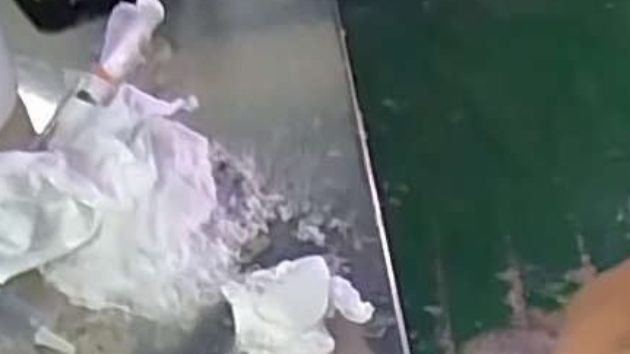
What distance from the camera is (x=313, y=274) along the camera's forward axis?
35.5 centimetres

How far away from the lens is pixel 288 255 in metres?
0.404

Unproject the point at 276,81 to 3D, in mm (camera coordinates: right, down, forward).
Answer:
(-20, -51, 499)

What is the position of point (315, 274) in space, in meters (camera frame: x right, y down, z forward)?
(0.000, 0.037, 0.356)

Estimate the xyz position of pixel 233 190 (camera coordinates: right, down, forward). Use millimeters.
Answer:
(-38, 6, 430)

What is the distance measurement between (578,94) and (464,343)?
55.4 centimetres

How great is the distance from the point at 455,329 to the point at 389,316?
918mm

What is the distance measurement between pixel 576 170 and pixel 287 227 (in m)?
1.161

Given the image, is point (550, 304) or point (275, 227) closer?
point (275, 227)

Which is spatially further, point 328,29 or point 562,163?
point 562,163

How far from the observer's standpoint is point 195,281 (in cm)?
39.6

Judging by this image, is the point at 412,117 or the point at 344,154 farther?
the point at 412,117

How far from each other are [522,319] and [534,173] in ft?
0.952

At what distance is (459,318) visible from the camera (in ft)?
4.226

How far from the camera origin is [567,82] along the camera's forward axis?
1.599 metres

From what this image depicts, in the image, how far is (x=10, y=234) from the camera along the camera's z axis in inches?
15.38

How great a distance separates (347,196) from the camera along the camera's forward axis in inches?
17.06

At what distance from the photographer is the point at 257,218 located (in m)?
0.422

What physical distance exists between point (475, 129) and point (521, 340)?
0.423 metres

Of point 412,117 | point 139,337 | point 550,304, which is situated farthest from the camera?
point 412,117

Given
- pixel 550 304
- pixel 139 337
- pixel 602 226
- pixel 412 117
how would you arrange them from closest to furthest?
pixel 139 337
pixel 550 304
pixel 602 226
pixel 412 117

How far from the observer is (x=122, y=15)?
0.500 meters

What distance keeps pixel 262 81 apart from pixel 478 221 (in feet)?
3.240
